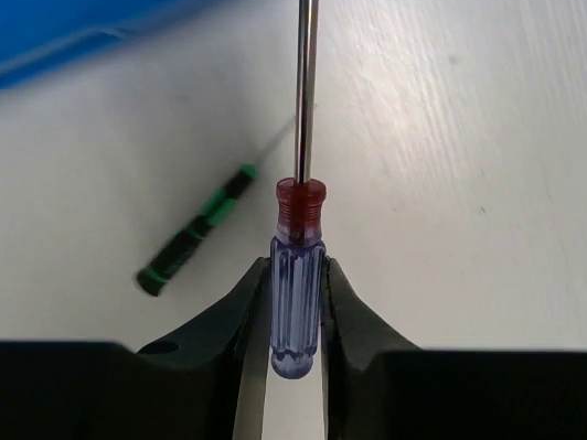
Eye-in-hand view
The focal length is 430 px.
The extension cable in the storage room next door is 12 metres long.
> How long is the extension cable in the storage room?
12 metres
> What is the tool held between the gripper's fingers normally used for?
It is normally used for turning screws to tighten or loosen them.
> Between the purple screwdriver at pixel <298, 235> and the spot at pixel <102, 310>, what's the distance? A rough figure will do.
21 cm
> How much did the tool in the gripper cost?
The photo can't tell us its price.
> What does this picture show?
A black gripper holds a screwdriver with a clear purple and red handle above a pale surface, where a blurry green and black tool lies near a blue object.
